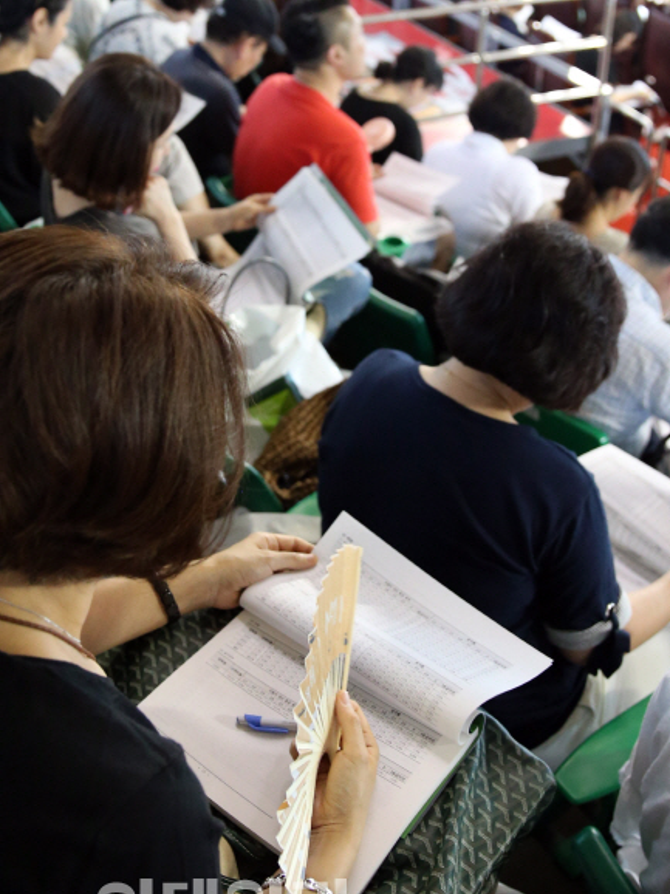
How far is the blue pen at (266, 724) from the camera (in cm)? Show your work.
Opposite edges: (236, 718), (296, 731)
Physical size across the line of sight ≈ 6.2 cm
Size in pixels = √((296 - 236)² + (731 - 718)²) = 61 px
Focal length ≈ 1020 px
Depth = focal length · physical size / size in pixels = 1020 · 6.2 / 61 = 103.7 cm
